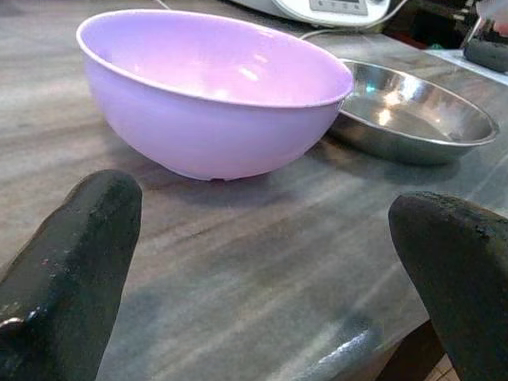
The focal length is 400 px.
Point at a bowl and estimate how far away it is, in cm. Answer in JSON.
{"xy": [261, 117], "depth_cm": 16.4}
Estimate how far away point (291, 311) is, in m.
0.15
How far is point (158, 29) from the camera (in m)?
0.25
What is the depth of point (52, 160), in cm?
20.6
